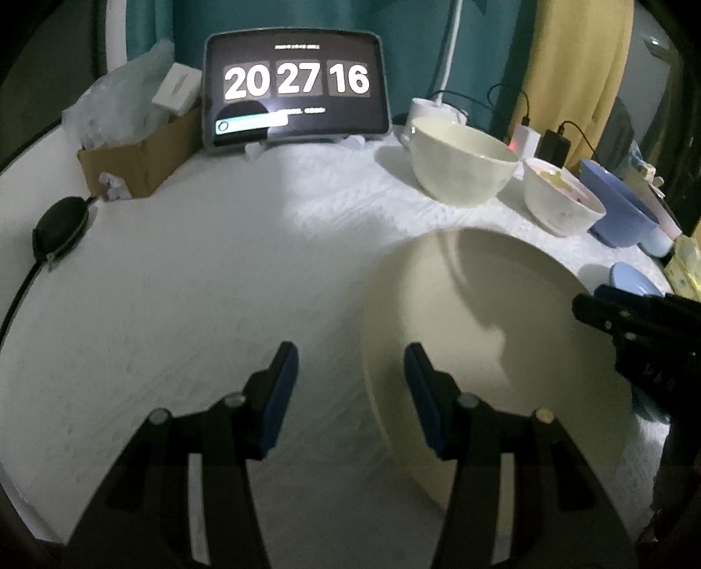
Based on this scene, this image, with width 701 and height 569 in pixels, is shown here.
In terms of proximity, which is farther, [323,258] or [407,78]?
[407,78]

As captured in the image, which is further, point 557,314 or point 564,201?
point 564,201

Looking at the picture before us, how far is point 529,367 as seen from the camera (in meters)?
0.132

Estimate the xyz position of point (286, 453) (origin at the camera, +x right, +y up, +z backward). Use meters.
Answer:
(-0.028, -0.076, -0.100)

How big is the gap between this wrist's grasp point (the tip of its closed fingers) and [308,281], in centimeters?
5.6

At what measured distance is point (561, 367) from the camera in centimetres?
13.0

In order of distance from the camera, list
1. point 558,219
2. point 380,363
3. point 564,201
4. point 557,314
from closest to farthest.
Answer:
point 380,363 → point 557,314 → point 564,201 → point 558,219

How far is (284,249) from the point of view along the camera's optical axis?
7.23 inches

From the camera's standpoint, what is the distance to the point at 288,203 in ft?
0.724

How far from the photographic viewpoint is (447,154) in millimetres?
199

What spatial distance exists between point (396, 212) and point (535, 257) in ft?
0.408

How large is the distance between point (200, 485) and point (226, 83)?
1.251ft

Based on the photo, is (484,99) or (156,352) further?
(484,99)

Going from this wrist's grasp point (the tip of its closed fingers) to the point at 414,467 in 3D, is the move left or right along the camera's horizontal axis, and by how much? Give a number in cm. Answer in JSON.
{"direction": "right", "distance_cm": 2.3}

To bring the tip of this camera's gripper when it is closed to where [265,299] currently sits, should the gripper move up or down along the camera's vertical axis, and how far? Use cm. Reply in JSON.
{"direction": "up", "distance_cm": 2.5}

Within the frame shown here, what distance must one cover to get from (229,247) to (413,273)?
0.128 meters

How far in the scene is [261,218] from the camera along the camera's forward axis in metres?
0.204

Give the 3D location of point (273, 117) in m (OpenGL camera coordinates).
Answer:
(-0.092, 0.203, -0.277)

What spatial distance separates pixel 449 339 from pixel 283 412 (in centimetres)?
9.8

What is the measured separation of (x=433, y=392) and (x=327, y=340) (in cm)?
7.1

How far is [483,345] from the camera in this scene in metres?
0.142

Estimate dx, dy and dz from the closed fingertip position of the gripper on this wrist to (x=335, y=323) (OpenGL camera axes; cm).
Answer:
(-0.7, 1.2, -1.8)

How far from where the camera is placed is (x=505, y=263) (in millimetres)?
180

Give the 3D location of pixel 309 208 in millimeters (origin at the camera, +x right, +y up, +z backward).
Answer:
(-33, 62, -218)

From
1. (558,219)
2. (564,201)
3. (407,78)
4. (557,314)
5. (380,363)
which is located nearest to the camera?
(380,363)

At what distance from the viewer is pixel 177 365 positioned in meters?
0.119

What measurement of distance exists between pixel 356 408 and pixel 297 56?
0.387 metres
